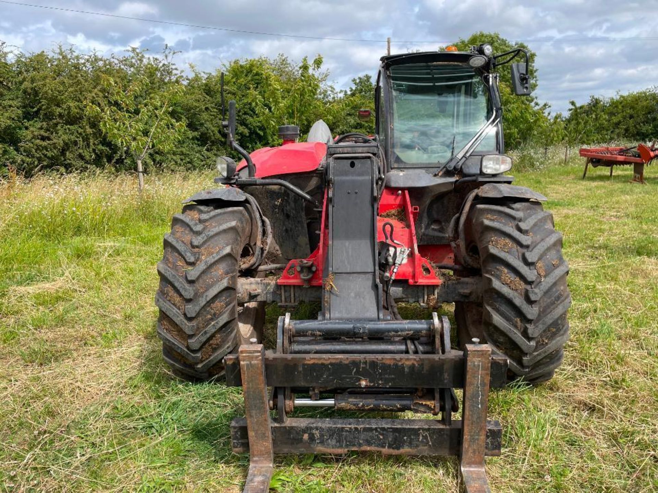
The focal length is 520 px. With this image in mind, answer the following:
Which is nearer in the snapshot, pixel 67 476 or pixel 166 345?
pixel 67 476

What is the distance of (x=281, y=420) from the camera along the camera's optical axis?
102 inches

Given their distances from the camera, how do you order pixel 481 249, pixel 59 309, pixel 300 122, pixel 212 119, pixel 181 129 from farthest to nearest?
pixel 212 119, pixel 300 122, pixel 181 129, pixel 59 309, pixel 481 249

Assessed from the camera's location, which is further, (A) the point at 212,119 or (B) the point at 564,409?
(A) the point at 212,119

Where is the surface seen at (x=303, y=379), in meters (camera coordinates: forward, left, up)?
(2.48, 0.12, -0.64)

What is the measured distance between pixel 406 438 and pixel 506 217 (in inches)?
60.2

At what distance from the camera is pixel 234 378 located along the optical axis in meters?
2.53

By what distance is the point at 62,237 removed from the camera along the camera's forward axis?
750 cm

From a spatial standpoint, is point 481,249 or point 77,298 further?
point 77,298

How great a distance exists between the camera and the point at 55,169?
723 inches

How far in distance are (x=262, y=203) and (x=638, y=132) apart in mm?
46795

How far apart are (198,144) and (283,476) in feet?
69.3

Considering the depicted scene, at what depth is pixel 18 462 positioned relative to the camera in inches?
110

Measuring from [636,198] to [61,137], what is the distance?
18.3m

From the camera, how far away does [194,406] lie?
3.28 m

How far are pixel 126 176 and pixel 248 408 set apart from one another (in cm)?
1161

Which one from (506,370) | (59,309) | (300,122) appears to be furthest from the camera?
(300,122)

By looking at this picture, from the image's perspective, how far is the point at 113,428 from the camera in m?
3.11

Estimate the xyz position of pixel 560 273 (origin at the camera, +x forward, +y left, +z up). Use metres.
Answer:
(3.05, -1.35, -0.16)

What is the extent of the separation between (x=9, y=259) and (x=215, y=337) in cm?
438

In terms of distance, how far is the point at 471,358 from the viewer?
2.38 m

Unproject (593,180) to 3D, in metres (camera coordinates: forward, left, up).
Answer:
(18.41, -9.37, 2.35)

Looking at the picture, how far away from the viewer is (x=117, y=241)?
24.6 feet
